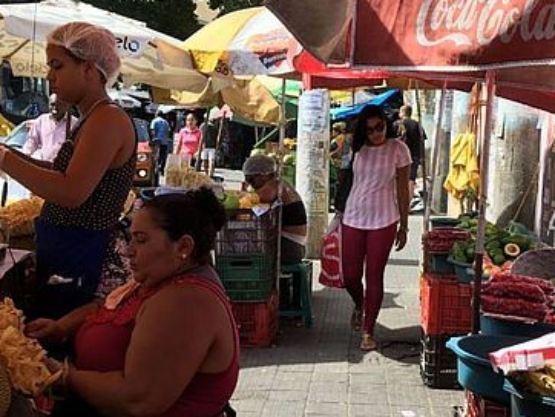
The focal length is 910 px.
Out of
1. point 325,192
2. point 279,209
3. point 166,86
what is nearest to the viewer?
point 279,209

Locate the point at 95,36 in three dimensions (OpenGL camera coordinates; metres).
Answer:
(-0.81, 0.77, -4.15)

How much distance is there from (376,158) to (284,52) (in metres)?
1.40

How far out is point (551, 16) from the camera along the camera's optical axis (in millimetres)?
3031

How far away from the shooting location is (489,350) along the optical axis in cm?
453

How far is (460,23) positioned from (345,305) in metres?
7.69

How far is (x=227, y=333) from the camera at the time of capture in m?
3.18

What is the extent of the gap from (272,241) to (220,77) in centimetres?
302

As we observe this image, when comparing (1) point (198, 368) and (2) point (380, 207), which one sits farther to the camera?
(2) point (380, 207)

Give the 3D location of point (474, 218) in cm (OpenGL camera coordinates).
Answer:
(216, -11, -998)

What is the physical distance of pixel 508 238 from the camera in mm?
8380

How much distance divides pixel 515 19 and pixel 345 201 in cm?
548

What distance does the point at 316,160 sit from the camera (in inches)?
543

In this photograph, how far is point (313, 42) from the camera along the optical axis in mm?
4086

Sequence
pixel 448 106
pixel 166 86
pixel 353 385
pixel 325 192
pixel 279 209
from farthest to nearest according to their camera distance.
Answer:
pixel 448 106 > pixel 325 192 > pixel 166 86 > pixel 279 209 > pixel 353 385

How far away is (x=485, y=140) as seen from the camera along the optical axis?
6.08 meters

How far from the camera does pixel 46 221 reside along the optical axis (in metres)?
4.25

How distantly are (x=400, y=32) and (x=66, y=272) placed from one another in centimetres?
185

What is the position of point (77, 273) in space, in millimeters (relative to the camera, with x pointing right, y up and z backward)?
(-918, -301, -4208)

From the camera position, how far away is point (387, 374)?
7674mm

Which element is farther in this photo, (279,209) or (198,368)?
(279,209)

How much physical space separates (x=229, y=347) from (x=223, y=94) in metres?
12.8

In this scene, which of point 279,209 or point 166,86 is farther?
point 166,86
